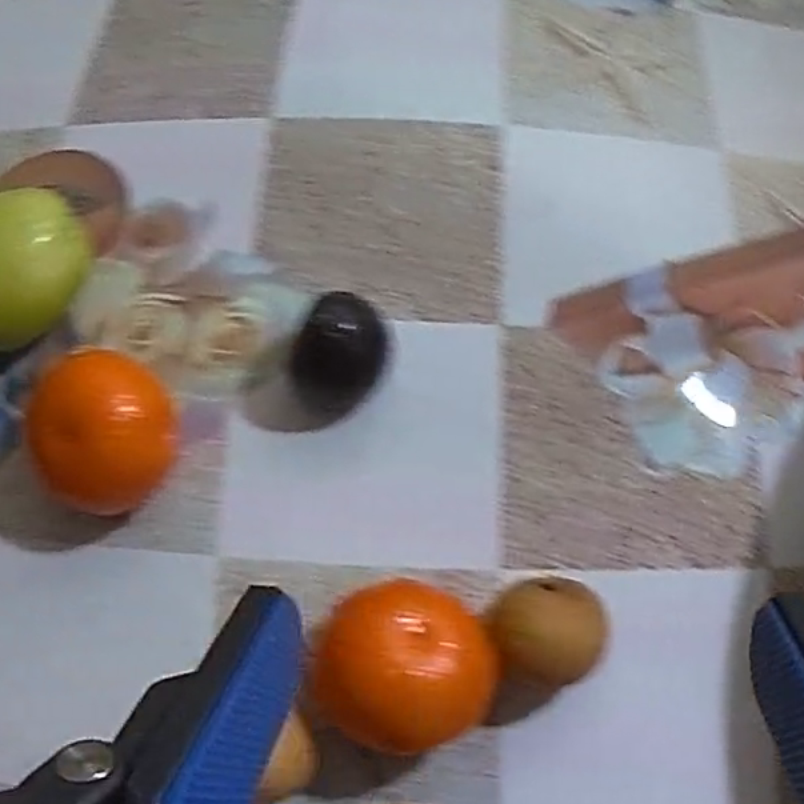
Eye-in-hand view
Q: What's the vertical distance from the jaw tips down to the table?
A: Approx. 58mm.
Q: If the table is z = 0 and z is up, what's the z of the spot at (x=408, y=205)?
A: Approx. 0mm.
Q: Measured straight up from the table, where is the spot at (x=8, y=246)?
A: Approx. 31mm.
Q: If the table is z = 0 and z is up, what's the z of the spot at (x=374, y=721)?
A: Approx. 27mm.
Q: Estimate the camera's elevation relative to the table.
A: Approx. 191mm.
